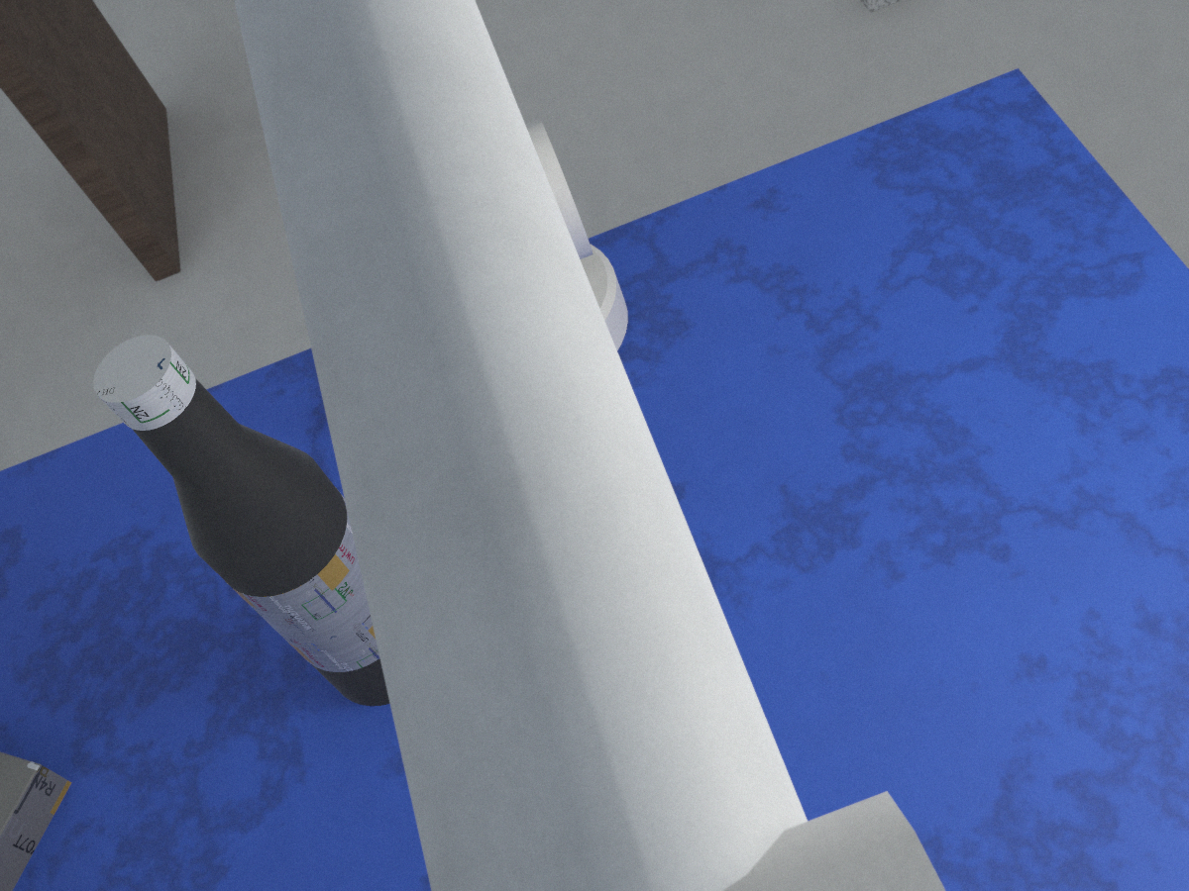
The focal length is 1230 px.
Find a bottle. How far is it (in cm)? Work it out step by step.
Pixel: (254, 513)
Edge pixels: (210, 567), (315, 462)
Size in pixels = sqrt((315 - 210)**2 + (567 - 462)**2) = 148 px
True size ~ 5.8 cm
Depth = focal length * true size / size in pixels = 1230 * 5.8 / 148 = 48.2 cm
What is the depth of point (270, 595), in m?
0.508
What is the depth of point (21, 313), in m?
1.937
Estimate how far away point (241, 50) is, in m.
2.204
